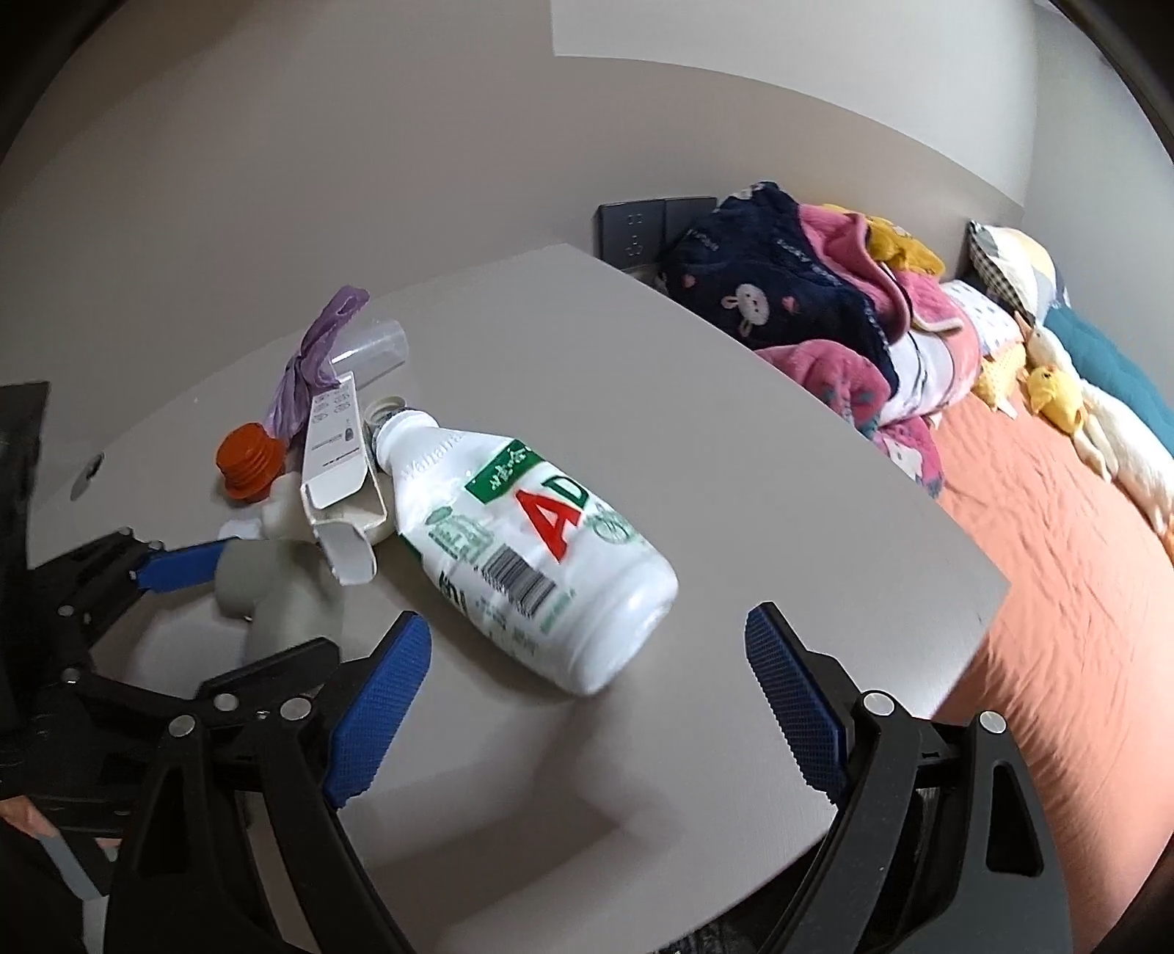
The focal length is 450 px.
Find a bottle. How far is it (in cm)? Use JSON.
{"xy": [544, 568], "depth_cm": 13.8}
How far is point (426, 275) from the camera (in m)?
0.39
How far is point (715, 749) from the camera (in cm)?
13.0
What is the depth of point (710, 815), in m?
0.12
